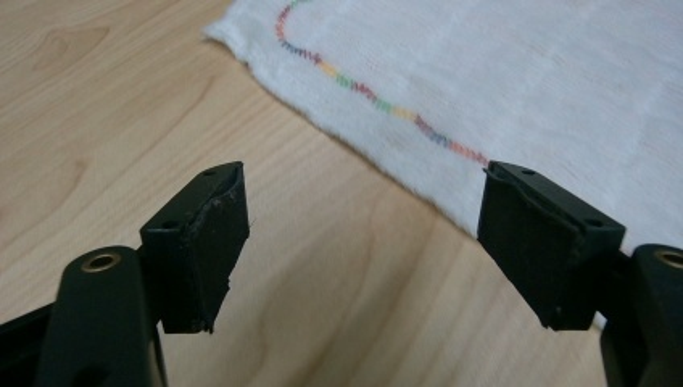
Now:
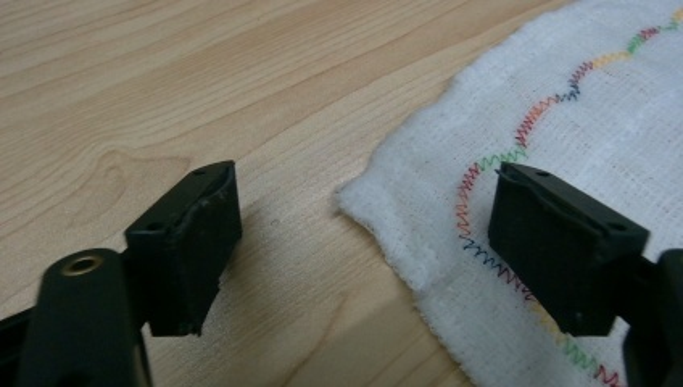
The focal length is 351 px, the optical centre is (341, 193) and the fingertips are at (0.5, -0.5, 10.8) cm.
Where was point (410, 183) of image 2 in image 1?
[248, 17]
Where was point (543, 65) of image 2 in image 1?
out of view
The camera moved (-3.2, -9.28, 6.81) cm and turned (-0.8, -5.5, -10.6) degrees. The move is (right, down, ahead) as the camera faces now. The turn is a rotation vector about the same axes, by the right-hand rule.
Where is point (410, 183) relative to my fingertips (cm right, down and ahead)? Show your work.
In image 1: (248, 17)
Lens distortion: small
Corrected for the turn = (248, 17) rotated by (0.8, 5.5, 10.6) degrees = (316, 3)
Shift in y = 3 − 183 = -180 px
Pixels from centre = 3 − 193 = -190 px
Depth = (focal length × move down − pixels from centre × move ahead) ÷ shift = (351 × (-9.28) − (-190) × 6.81) ÷ (-180) = (-3257.28 − (-1293.9)) ÷ (-180) = -1963.38 ÷ (-180) = 10.9 cm
Right of the camera = (x − centre x) × depth ÷ focal length = (410 − 341) × 10.9 ÷ 351 = 2.1 cm
Down from the camera = (y − centre y) × depth ÷ focal length = (183 − 193) × 10.9 ÷ 351 = -0.3 cm
From the fingertips = (right, down, depth) − fingertips = (2.1, -0.3, 10.9) − (0.5, -0.5, 10.8) = (1.6, 0.2, 0.1) cm
Is that point where the fingertips would close? yes
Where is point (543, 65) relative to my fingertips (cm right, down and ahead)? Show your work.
In image 1: out of view, so can't triangulate
Depth ≈ 13.2 cm
Right of the camera = (x − centre x) × depth ÷ focal length = (543 − 341) × 13.2 ÷ 351 = 7.6 cm
Down from the camera = (y − centre y) × depth ÷ focal length = (65 − 193) × 13.2 ÷ 351 = -4.8 cm
From the fingertips = (right, down, depth) − fingertips = (7.6, -4.8, 13.2) − (0.5, -0.5, 10.8) = (7.1, -4.3, 2.4) cm
Is that point where the fingertips would close? no
